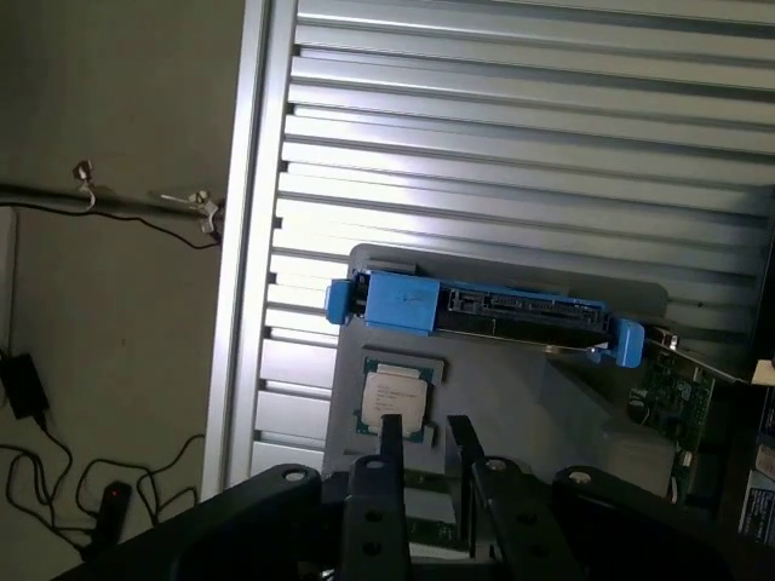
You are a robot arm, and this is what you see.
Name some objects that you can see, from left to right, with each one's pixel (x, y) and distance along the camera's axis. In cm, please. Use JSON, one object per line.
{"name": "black power adapter", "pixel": [26, 393], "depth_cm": 125.4}
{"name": "black power strip", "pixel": [105, 535], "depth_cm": 128.7}
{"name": "green circuit board", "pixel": [419, 530], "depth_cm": 33.1}
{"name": "green circuit board", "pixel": [436, 483], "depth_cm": 33.0}
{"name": "green circuit board", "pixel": [673, 400], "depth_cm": 26.5}

